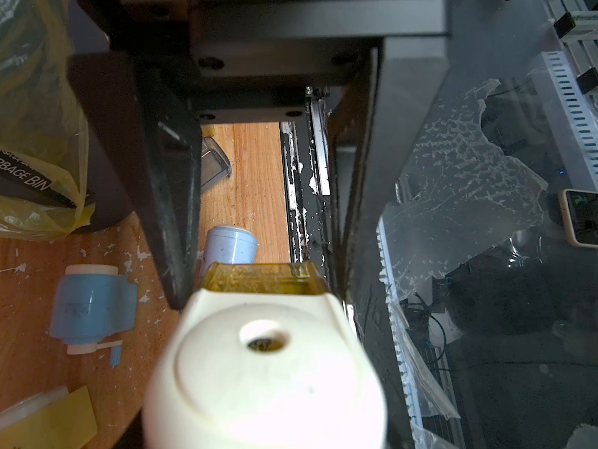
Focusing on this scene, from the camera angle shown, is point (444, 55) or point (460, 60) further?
point (460, 60)

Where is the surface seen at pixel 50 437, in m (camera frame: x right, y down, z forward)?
(-0.224, 0.179, 0.233)

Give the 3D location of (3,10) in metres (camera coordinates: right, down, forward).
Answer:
(-0.141, -0.095, 0.113)

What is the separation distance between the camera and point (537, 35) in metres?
0.54

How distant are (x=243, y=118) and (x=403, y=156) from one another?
0.07 metres

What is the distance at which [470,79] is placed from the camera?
0.49m

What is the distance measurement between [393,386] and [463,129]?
1.186 feet

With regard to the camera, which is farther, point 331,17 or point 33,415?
point 33,415

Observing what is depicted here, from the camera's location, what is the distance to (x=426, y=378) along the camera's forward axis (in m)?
0.36

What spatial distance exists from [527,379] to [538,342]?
0.05 m

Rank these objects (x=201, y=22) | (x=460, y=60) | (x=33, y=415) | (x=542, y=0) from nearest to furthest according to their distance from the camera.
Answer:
(x=201, y=22)
(x=33, y=415)
(x=460, y=60)
(x=542, y=0)

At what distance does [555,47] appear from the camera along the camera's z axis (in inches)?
21.19

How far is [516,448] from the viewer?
36.4 centimetres

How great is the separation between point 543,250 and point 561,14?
0.43m

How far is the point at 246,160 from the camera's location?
0.40 metres

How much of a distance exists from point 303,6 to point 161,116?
5.1 cm

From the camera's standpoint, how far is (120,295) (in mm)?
284

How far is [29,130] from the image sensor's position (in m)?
0.15

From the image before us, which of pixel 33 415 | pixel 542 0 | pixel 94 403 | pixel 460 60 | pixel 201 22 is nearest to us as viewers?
pixel 201 22

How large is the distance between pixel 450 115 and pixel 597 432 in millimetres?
408

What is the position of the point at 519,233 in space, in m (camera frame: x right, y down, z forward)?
(0.301, 0.011, 0.435)

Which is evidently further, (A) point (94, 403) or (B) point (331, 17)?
(A) point (94, 403)

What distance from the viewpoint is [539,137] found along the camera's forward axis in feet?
1.59
